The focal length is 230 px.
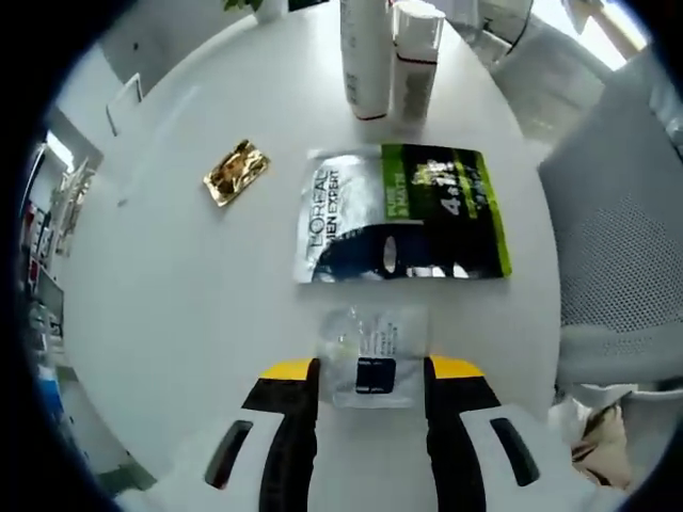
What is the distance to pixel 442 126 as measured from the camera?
0.183 meters

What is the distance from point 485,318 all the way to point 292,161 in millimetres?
200

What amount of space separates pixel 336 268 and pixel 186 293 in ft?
0.468

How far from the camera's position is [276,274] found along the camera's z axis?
155 millimetres

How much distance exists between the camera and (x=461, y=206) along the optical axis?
0.157 metres

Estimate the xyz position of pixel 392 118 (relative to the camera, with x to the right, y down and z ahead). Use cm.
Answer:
(2.3, -11.6, 15.5)

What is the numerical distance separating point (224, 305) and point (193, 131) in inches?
10.54

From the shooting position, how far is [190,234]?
0.169m

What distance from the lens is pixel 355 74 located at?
0.109 meters

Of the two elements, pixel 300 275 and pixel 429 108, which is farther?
pixel 429 108

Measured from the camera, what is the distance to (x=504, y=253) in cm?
14.8

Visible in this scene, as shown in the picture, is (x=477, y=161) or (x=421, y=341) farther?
(x=477, y=161)

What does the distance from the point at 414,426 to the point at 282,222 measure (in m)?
0.179

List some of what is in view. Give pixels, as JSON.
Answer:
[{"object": "clear sachet", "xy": [370, 357]}]

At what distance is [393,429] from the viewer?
12.3 cm

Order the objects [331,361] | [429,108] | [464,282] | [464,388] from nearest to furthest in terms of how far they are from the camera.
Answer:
[464,388]
[331,361]
[464,282]
[429,108]

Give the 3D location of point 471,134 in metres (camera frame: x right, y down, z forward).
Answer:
(0.106, -0.126, 0.180)

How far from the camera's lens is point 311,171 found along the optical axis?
0.174 m
